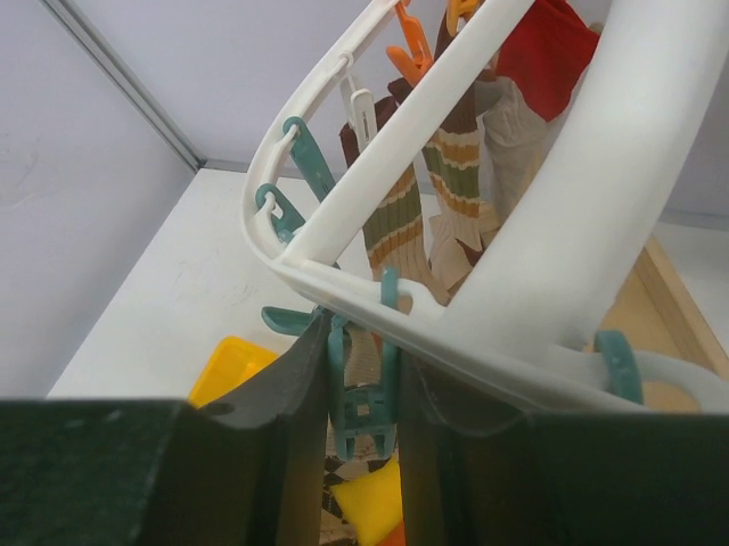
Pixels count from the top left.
Where along the depth axis is the dangling teal clothespin at <365, 393>, counting from the camera? Answer in a sentence.

The dangling teal clothespin at <365, 393> lies at roughly 128 mm from the camera.

Is the surface at <66, 362> in front of the surface at <267, 379>, as seen from the camera? Answer yes or no.

No

Which one is more distant from the lens: the surface at <267, 24> or the surface at <108, 79>? Answer in a sentence.

Between the surface at <267, 24> and the surface at <108, 79>, the one lying at greater depth is the surface at <108, 79>.

Estimate the camera's range to the surface at <228, 288>. Answer in a sentence.

Looking through the camera, the surface at <228, 288> is about 718 mm away.

Report the depth value at the surface at <51, 40>. Answer in a sentence.

The estimated depth of the surface at <51, 40> from the camera is 676 mm.

